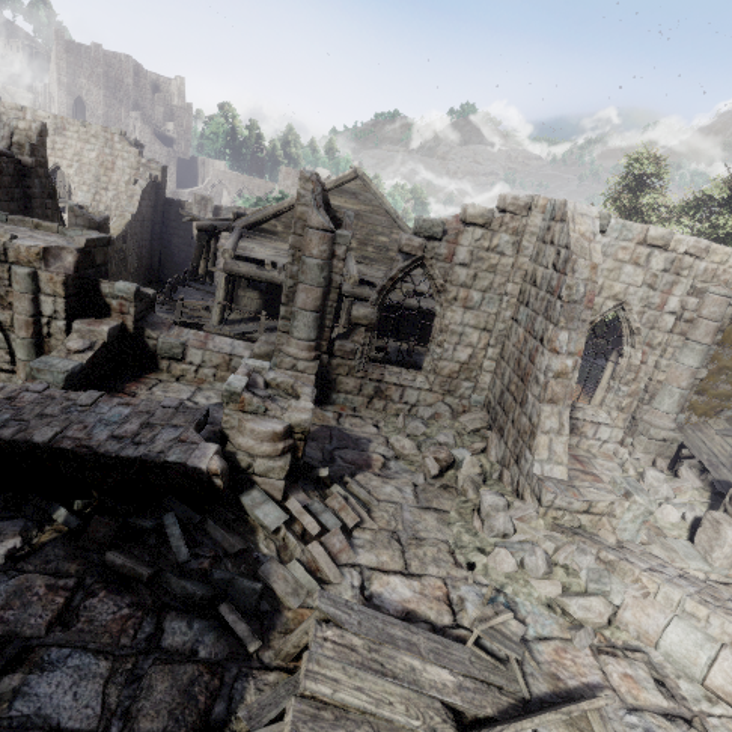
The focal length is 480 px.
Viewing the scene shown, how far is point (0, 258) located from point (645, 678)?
13.9 m

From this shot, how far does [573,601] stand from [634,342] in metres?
8.29

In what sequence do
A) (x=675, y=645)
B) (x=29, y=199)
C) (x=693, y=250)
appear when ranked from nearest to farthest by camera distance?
(x=675, y=645), (x=693, y=250), (x=29, y=199)

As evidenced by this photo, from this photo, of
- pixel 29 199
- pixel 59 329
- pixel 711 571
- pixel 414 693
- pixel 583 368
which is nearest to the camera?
pixel 414 693

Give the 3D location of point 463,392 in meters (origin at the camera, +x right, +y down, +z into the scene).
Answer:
(2.66, 0.76, 13.02)

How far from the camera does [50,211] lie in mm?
20547

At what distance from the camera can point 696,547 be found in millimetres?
9349

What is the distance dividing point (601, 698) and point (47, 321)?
12.3m

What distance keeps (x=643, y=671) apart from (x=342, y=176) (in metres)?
17.9

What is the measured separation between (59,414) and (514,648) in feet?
23.5

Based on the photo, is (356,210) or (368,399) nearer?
(368,399)

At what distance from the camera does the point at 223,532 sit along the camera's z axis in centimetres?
637

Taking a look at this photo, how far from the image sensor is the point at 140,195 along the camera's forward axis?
30768mm

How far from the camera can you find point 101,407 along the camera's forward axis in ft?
24.6

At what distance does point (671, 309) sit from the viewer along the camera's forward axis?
1246 cm

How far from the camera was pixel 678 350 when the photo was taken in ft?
41.2

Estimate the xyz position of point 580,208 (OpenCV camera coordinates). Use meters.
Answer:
(4.50, -3.24, 10.28)

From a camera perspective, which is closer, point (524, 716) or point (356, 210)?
point (524, 716)

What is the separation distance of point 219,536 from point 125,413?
250 cm

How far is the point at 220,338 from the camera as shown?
13034 millimetres

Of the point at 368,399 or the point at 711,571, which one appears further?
the point at 368,399

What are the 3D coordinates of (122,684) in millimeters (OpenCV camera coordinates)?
(-2475, 3253, 4701)

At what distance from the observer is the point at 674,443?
12.8 m
